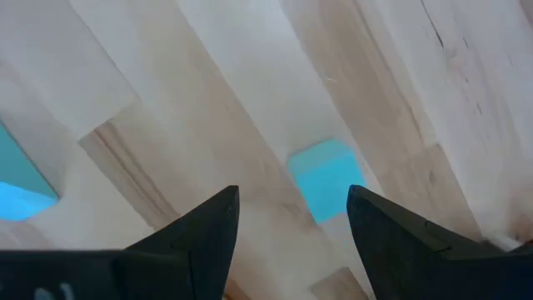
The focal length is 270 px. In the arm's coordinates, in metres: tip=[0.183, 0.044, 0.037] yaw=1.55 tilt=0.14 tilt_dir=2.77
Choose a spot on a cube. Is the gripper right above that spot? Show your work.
Cube: at (325, 178)
Going straight down, the gripper lands at: (284, 166)
Error right in the picture: about 0.019 m
Error up in the picture: about -0.002 m
Picture right, in the arm's axes = (cos(yaw), sin(yaw)) = (cos(1.55), sin(1.55)) = (0.021, 1.000)
Picture up, in the arm's axes = (-sin(yaw), cos(yaw)) = (-1.000, 0.021)
Move = error right * picture right + error up * picture up = 0.019 * (0.021, 1.000) + (-0.002) * (-1.000, 0.021) = (0.002, 0.019) m
Target = tip + move = (0.183, 0.044) + (0.002, 0.019) = (0.185, 0.063) m
Length of the move = sqrt(0.002^2 + 0.019^2) = 0.019 m
Lined up (within 0.02 m)? 0.019 < 0.02, so yes
